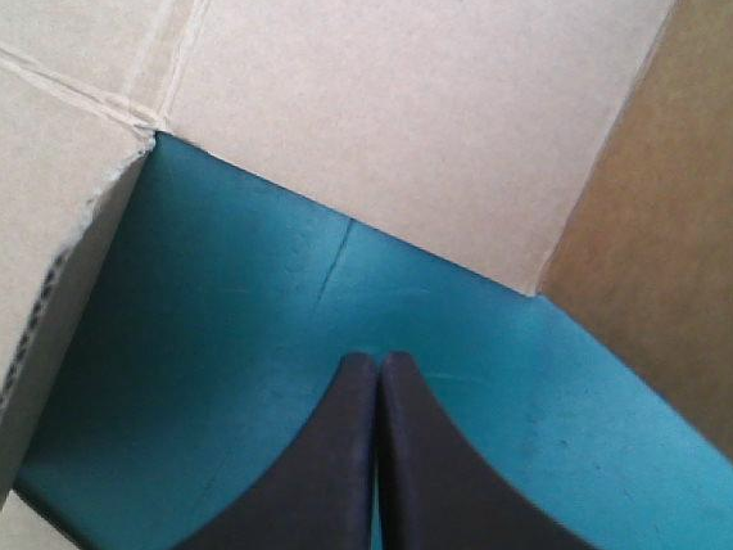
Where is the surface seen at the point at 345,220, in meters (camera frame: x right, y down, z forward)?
(-0.005, -0.014, 0.159)

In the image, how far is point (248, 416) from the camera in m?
0.167

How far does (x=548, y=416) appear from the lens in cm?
15.9

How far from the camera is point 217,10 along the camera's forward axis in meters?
0.154

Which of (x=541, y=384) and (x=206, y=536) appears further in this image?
(x=541, y=384)

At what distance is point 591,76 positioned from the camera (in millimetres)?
148

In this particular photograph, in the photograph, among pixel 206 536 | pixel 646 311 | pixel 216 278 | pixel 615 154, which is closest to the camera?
pixel 206 536

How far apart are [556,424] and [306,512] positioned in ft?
0.338

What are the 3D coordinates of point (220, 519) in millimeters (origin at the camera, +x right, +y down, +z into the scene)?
(-16, 26, 70)

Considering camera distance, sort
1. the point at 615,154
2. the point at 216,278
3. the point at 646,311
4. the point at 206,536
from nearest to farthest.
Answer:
the point at 206,536
the point at 646,311
the point at 615,154
the point at 216,278

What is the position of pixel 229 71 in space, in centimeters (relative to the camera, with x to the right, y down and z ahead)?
(-3.4, -5.1, 15.6)

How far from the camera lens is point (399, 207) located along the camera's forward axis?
6.13 inches

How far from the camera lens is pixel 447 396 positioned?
0.161 metres

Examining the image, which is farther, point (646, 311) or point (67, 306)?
point (67, 306)

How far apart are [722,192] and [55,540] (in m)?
0.178

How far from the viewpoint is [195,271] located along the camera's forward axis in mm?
164

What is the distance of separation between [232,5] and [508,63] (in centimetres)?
6.9

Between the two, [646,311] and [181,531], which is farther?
[181,531]

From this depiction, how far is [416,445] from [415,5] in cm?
10.7

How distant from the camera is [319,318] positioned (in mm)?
162

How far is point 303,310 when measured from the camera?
0.532 ft

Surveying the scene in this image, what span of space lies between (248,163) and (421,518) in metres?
0.109

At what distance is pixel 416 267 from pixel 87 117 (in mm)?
92
